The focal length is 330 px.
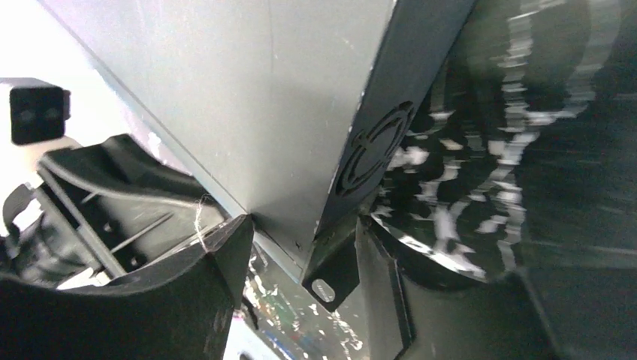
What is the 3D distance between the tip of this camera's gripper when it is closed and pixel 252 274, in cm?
24.7

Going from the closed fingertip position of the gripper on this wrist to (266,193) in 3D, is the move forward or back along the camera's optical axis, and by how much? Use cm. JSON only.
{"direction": "back", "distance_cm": 2.2}

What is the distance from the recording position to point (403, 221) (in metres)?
0.146

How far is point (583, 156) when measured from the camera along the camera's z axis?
84 millimetres

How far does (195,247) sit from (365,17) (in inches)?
3.17

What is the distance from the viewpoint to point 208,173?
158mm

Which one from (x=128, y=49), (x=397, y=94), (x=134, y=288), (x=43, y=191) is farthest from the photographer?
(x=43, y=191)

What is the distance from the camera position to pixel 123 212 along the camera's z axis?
0.740 ft

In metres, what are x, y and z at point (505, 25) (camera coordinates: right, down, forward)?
(0.047, -0.040, 0.081)

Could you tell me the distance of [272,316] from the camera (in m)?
0.406

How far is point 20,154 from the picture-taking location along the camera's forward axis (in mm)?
229

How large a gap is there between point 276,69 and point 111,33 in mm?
120

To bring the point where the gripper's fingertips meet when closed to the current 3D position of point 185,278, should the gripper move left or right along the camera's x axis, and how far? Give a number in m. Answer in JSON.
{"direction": "left", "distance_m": 0.024}

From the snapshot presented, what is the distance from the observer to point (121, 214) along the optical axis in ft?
0.742

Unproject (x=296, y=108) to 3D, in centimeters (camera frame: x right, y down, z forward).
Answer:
(-0.6, -2.1, 9.1)

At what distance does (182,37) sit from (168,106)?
46 millimetres

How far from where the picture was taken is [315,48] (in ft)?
0.248

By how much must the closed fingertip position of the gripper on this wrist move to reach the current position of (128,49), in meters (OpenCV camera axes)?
(-0.081, -0.080, 0.001)

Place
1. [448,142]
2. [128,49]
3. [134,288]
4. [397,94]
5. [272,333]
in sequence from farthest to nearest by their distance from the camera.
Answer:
[272,333] → [128,49] → [448,142] → [397,94] → [134,288]

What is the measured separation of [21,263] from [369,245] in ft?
0.942

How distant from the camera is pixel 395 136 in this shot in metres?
0.111

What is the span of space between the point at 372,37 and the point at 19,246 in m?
0.314

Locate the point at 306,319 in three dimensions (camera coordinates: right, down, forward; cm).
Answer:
(-1.2, 13.2, 31.5)

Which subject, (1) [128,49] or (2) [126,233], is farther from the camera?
(2) [126,233]

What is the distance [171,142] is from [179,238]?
8.3 centimetres

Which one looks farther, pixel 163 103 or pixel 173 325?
pixel 163 103

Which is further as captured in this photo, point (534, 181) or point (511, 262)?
point (511, 262)
